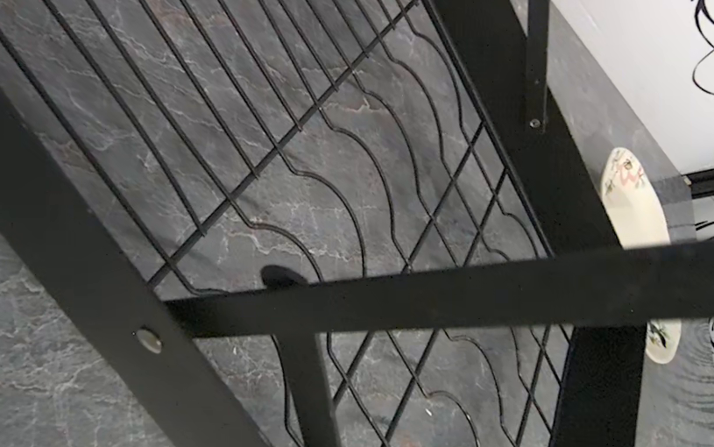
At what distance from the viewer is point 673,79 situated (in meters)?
0.754

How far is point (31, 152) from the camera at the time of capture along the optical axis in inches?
5.15

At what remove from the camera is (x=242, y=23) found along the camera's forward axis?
0.873 ft

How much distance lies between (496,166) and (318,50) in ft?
0.552

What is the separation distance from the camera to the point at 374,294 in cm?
11.3

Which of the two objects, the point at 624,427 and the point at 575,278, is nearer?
the point at 575,278

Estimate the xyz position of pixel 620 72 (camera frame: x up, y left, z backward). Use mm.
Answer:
(180, -330, -753)

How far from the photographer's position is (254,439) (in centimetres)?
16.0

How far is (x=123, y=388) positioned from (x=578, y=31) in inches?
25.78

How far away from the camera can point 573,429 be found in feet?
1.259

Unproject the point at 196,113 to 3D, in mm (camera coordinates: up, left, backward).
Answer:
(43, 68, -240)

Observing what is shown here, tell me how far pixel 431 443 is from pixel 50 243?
0.226 meters

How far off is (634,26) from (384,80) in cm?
47.2

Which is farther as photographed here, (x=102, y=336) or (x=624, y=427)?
(x=624, y=427)

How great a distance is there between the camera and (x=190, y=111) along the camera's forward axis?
23.8cm

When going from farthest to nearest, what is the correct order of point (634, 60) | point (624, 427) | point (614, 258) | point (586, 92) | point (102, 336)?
point (634, 60) → point (586, 92) → point (624, 427) → point (102, 336) → point (614, 258)

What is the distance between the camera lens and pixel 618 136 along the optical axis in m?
0.681

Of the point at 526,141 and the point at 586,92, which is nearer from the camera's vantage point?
the point at 526,141

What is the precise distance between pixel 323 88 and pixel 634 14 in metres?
0.516

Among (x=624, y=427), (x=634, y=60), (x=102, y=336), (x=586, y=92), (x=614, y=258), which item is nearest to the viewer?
(x=614, y=258)

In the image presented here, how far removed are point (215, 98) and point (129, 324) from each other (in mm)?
120

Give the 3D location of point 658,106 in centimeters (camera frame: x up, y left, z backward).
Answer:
(14.8, -39.9, -80.3)

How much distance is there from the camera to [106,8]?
0.215m
